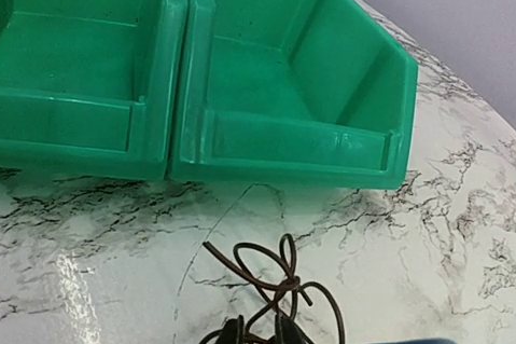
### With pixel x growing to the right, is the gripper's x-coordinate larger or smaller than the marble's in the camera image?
Larger

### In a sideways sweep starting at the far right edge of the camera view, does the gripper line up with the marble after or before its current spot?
After

